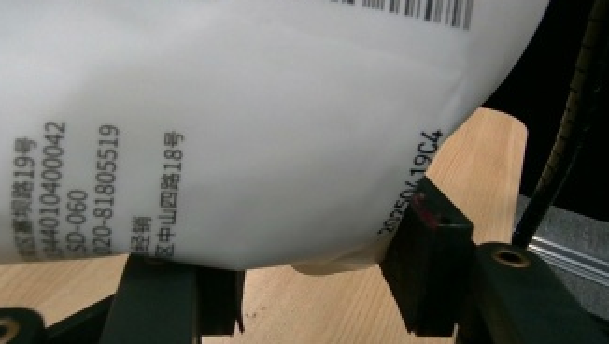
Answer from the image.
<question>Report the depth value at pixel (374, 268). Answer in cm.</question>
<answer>Roughly 21.0 centimetres.</answer>
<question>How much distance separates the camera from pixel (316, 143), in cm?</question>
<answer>Roughly 6.2 centimetres.</answer>
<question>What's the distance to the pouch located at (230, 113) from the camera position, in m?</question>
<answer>Roughly 0.058 metres.</answer>
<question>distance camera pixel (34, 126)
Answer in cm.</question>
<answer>Roughly 5.2 centimetres.</answer>
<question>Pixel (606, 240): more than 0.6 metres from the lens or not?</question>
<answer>Yes.</answer>
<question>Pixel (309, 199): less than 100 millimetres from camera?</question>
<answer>Yes.</answer>
